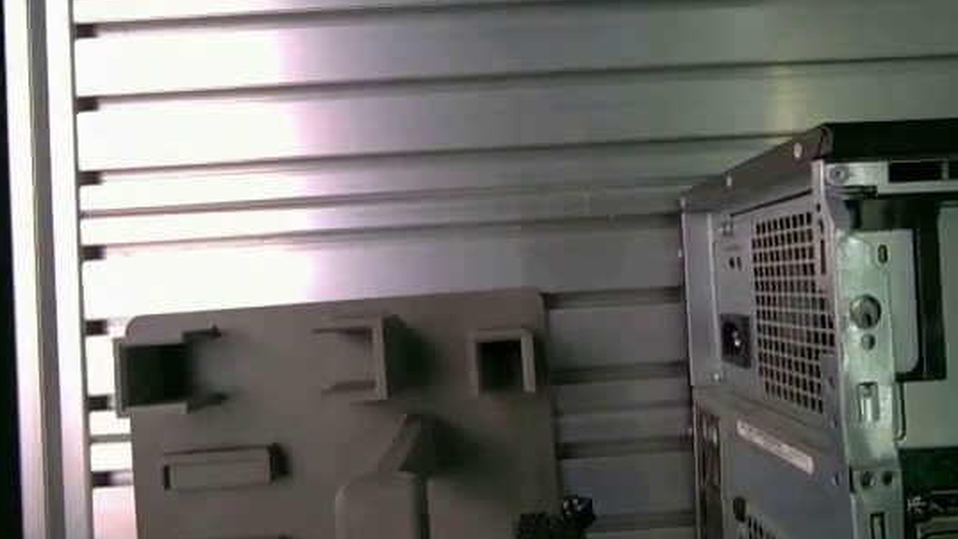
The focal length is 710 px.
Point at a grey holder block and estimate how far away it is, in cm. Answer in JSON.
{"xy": [382, 505], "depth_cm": 22.8}
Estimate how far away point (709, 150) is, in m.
0.380
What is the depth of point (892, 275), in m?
0.209
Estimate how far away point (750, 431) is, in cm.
28.3
